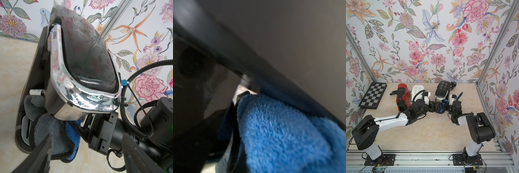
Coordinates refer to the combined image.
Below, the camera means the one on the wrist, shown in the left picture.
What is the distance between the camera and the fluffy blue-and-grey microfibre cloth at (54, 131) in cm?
17.0
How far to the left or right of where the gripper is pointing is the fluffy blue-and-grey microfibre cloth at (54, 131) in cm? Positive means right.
-6.0
